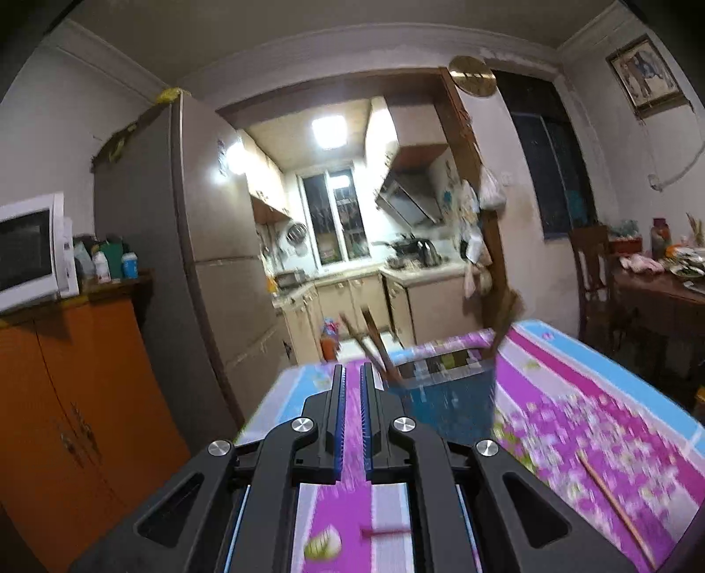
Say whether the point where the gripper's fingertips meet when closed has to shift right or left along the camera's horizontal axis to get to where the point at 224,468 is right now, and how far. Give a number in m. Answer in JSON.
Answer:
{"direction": "left", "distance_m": 0.034}

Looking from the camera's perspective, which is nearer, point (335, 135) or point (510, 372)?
point (510, 372)

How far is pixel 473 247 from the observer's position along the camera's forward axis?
149.4 cm

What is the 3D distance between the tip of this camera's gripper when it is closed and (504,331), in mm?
222

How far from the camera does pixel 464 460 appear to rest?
0.214 feet

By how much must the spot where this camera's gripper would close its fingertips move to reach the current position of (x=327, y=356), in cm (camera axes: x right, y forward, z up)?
(-24.1, 256.3, -53.3)

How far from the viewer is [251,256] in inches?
46.05

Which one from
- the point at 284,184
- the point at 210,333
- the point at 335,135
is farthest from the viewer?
the point at 284,184

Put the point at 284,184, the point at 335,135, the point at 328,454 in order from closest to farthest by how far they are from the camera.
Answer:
the point at 328,454, the point at 335,135, the point at 284,184

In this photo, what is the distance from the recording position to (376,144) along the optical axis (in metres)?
2.178

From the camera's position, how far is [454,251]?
212.5 centimetres

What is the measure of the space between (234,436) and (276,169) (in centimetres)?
297.1

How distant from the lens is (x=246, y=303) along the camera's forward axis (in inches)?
41.33

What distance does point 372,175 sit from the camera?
116.38 inches

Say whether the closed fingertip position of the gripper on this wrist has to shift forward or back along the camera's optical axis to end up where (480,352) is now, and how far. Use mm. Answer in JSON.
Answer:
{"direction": "forward", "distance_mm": 183}

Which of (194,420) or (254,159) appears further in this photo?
(254,159)

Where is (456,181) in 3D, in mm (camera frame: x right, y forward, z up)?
(746, 1691, 841)

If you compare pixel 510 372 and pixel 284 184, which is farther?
pixel 284 184

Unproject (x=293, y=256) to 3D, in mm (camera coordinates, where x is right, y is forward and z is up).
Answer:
(-765, 3479, 580)

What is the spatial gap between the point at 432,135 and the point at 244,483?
6.452 ft

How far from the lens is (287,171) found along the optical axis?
10.841 feet

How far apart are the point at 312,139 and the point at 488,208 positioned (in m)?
2.064

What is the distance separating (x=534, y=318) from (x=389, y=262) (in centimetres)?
151.0

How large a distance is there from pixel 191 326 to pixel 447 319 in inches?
59.63

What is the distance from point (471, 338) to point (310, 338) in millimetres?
1793

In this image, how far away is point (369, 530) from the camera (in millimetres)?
223

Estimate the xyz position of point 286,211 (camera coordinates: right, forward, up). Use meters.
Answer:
(-0.770, 3.039, 1.058)
